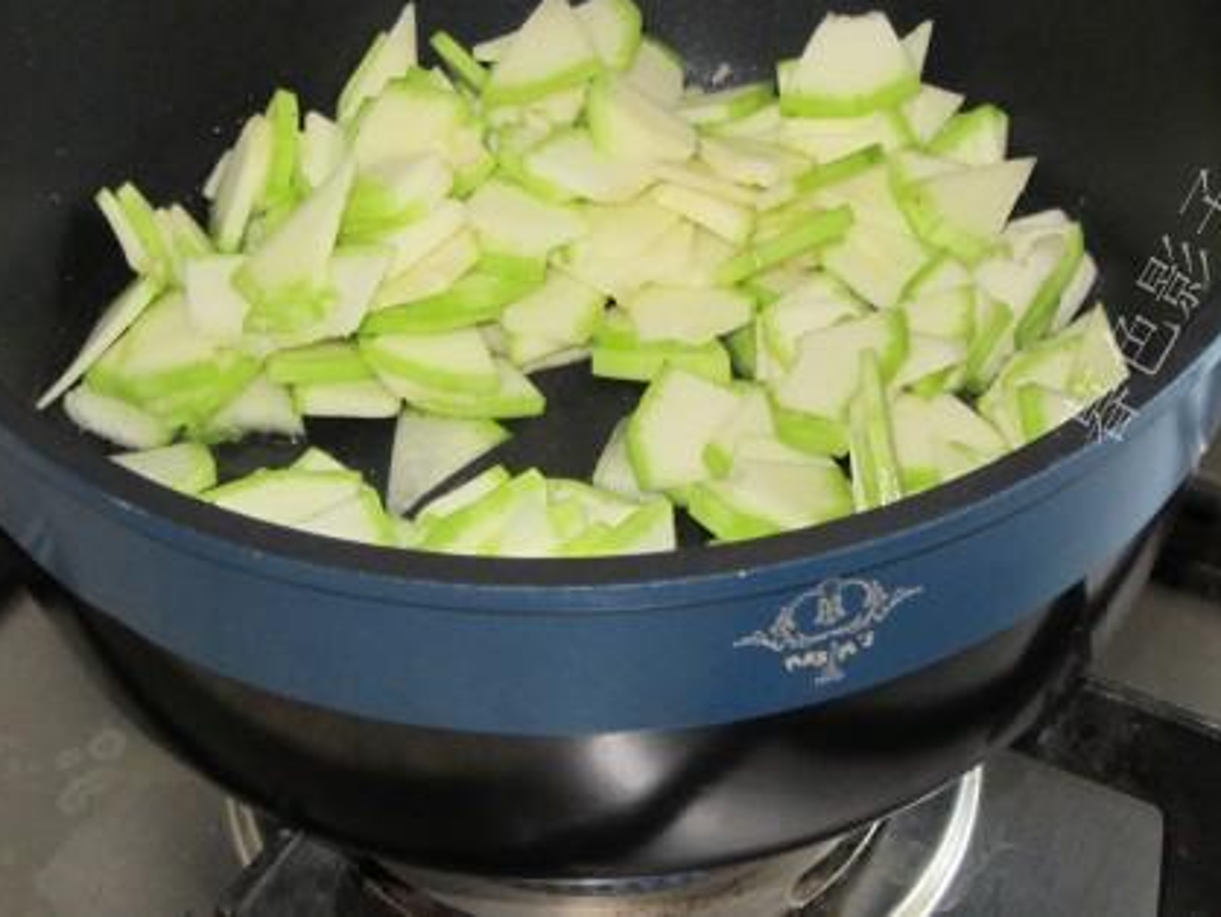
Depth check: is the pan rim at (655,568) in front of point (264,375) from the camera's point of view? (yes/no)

Yes.

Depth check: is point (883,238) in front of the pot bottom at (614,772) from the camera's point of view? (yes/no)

No.

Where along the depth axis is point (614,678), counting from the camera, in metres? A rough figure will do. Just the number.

0.74

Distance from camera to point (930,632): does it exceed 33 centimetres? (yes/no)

Yes.

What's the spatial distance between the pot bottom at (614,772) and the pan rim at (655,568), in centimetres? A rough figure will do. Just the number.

7

